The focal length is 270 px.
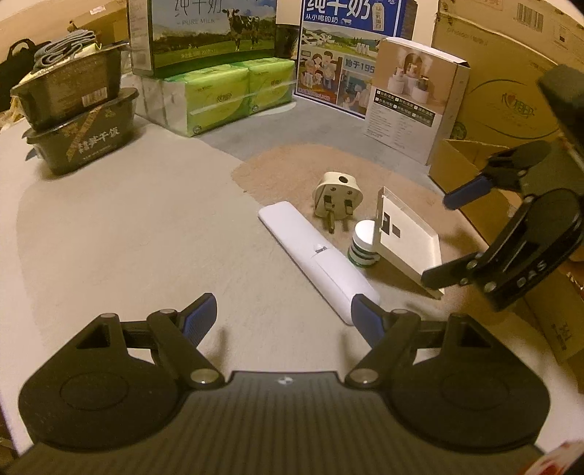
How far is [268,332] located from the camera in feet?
0.63

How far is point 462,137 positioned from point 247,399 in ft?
1.87

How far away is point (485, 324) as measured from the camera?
198 mm

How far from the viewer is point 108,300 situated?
193 millimetres

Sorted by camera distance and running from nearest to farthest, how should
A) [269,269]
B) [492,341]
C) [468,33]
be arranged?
[492,341] < [269,269] < [468,33]

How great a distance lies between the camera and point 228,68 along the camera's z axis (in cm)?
39.4

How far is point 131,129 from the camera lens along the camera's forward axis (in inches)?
15.38

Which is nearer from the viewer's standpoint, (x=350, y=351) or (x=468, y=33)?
(x=350, y=351)

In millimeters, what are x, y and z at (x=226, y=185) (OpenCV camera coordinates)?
(-70, -55, 314)

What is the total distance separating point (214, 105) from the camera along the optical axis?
0.39 metres

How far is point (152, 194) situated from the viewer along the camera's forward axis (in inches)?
11.59

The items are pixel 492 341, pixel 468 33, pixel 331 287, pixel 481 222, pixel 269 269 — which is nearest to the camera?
pixel 492 341

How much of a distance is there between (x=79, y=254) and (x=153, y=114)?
1.049 feet

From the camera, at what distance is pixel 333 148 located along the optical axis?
0.40 meters

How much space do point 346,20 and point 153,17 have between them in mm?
352

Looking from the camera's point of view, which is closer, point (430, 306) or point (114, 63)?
point (430, 306)

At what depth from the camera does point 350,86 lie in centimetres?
48.8

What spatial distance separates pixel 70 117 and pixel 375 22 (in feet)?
1.77

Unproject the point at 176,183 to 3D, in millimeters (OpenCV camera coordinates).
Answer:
(-133, -60, 311)

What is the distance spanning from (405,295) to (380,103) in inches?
12.88

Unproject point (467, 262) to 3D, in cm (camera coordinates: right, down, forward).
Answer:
(12.0, 2.0, 15.0)

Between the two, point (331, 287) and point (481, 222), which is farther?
point (481, 222)

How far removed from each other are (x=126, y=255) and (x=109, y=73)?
0.966 feet
